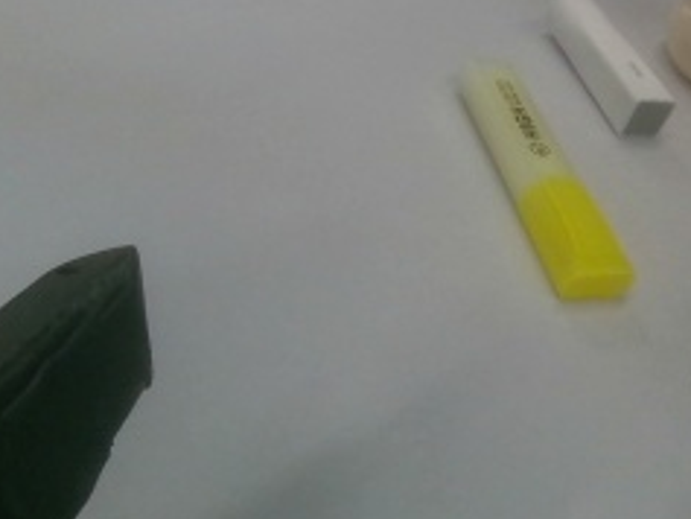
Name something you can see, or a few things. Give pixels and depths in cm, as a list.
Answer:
- highlighter (546, 176): 21.0 cm

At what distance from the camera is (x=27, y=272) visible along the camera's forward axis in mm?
173

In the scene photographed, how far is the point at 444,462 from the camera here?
0.499 feet

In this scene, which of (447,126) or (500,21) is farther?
(500,21)

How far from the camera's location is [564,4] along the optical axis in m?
0.30

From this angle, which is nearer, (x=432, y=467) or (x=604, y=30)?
(x=432, y=467)

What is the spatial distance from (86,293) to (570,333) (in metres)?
0.14

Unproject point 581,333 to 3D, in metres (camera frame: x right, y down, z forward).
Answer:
(0.069, 0.022, 0.184)

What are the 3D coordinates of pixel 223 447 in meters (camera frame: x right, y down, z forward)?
(-0.028, 0.043, 0.148)

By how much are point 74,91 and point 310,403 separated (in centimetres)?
14.9

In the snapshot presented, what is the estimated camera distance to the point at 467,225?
0.21 meters

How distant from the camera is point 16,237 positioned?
18.1cm

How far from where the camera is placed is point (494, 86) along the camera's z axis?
0.24m

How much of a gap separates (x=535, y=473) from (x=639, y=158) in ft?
0.50

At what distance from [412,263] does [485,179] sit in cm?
5.4

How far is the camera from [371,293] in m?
0.18

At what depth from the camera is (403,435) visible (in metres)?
0.15

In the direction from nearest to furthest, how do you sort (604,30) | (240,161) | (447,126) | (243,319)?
(243,319), (240,161), (447,126), (604,30)
